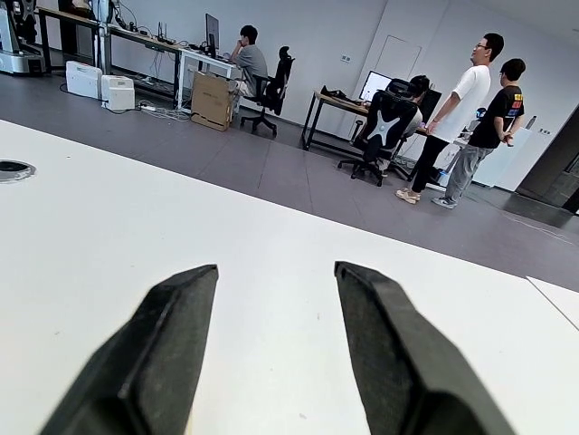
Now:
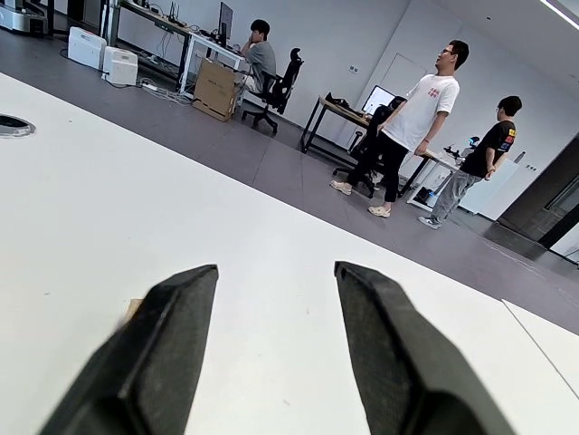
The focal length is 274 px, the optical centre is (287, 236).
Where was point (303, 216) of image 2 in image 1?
[307, 217]
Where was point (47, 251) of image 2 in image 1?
[56, 289]
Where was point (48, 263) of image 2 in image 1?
[58, 301]
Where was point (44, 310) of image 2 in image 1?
[58, 348]
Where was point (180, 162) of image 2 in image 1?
[179, 181]
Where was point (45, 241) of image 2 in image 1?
[54, 280]
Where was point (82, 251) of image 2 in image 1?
[90, 285]
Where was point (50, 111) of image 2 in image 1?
[49, 149]
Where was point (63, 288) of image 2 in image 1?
[74, 324]
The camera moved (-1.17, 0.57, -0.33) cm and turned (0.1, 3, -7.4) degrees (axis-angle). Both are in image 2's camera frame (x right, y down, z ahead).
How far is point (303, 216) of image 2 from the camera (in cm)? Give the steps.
Same point in image 1: (307, 217)
Lens distortion: small
Without the rotation = (307, 217) rotated by (-0.1, -3, 7.4) degrees = (295, 219)
Shift in x = 295 - 303 = -8 px, too small to triangulate
Estimated depth ~ 37.7 cm
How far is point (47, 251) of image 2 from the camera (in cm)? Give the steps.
Same point in image 1: (56, 289)
Lens distortion: small
Without the rotation = (56, 289) rotated by (-0.1, -3, 7.4) degrees = (25, 259)
Shift in x = 25 - 47 = -22 px
Pixels from centre = 25 - 287 = -262 px
Depth = (focal length * move right - pixels from centre * move ahead) / shift = (274 * (-1.17) - (-262) * (-0.33)) / (-22) = (-320.58 - 86.46) / (-22) = -407.04 / (-22) = 18.5 cm
